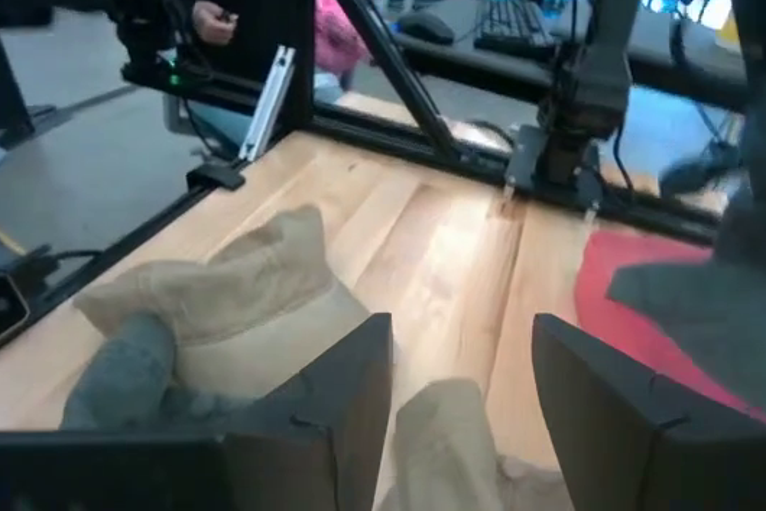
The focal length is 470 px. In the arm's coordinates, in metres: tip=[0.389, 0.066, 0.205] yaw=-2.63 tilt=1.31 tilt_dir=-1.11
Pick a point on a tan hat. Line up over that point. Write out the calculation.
Tan hat: pixel (260, 311)
Going straight down, the gripper lands: below the picture
Error right in the picture ≈ -0.094 m
Error up in the picture ≈ 0.155 m
Picture right, in the arm's axes = (cos(yaw), sin(yaw)) = (cos(-2.63), sin(-2.63)) = (-0.872, -0.490)
Picture up, in the arm's axes = (-sin(yaw), cos(yaw)) = (0.490, -0.872)
Move = error right × picture right + error up × picture up = -0.094 × (-0.872, -0.490) + 0.155 × (0.490, -0.872) = (0.158, -0.089) m
New position = tip + move = (0.389, 0.066) + (0.158, -0.089) = (0.547, -0.023) m
Distance to move = √(0.158² + (-0.089)²) = 0.181 m
Lined up to begin with (within 0.02 m)? 0.181 ≥ 0.02, so no
